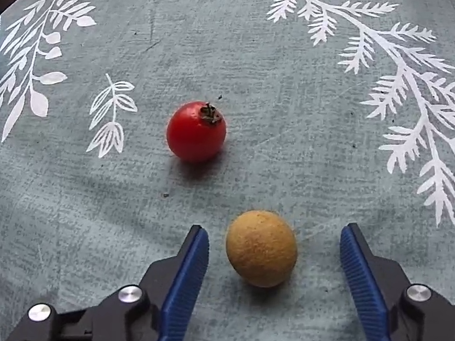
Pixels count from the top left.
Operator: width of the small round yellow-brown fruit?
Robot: 1.0 inches
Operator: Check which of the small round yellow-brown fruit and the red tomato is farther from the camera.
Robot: the red tomato
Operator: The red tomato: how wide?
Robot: 1.2 inches
